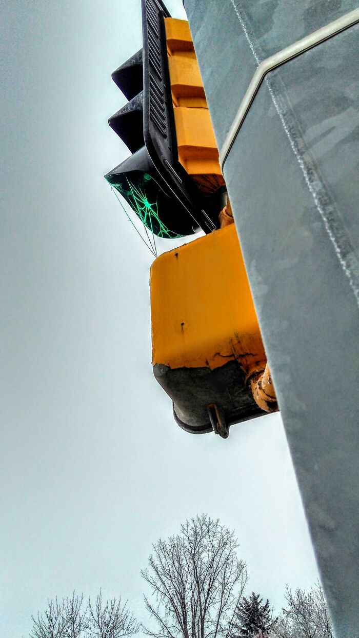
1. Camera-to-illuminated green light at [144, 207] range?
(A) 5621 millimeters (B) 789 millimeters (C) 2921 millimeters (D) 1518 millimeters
D
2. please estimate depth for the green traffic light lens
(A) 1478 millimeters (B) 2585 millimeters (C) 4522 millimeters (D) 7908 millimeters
A
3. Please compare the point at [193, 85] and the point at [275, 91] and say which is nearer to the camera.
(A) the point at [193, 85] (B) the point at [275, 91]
B
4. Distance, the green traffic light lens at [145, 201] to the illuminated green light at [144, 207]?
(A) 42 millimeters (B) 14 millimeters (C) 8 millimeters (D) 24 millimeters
A
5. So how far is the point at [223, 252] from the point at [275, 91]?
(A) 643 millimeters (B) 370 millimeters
B
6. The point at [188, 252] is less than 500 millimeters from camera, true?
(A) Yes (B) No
B
